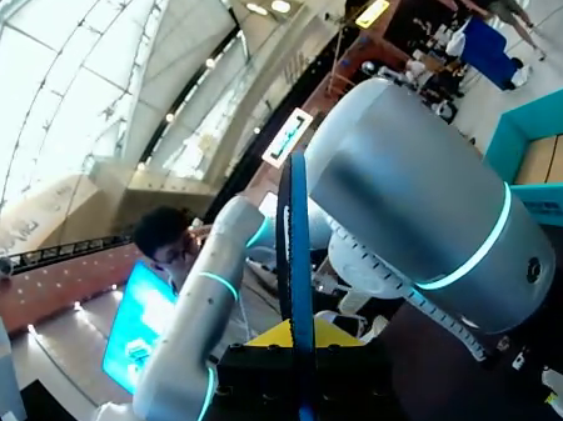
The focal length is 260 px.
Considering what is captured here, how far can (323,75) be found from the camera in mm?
6671

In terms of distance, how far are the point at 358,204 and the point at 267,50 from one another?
6844mm

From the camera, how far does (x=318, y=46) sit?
615.2cm

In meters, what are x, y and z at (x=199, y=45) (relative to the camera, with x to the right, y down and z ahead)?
(-1.793, -3.469, 4.578)

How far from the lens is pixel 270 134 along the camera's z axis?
718.2cm

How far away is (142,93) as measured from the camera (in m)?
4.141

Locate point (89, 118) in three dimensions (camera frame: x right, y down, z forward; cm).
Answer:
(-325.1, -157.0, 335.7)

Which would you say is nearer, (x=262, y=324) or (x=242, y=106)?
(x=262, y=324)

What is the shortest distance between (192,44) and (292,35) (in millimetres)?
2596

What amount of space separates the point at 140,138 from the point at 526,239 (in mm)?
5781

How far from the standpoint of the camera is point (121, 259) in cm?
354.0

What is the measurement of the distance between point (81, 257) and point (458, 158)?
416.3 centimetres

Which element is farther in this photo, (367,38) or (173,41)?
(367,38)

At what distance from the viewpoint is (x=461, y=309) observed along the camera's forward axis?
13.6 centimetres

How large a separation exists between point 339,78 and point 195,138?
410.7cm

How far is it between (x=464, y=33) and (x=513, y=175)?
250.9cm

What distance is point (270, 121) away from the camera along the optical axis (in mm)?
7112

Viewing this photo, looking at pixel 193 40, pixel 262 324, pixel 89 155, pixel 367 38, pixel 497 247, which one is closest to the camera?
pixel 497 247

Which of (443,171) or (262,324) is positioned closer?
(443,171)

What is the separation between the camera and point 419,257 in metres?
0.136

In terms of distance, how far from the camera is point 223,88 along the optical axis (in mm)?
5850

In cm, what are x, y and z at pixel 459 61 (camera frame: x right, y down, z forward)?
(357.9, -317.8, 388.6)

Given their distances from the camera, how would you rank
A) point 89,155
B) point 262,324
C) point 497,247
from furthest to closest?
point 89,155 > point 262,324 > point 497,247
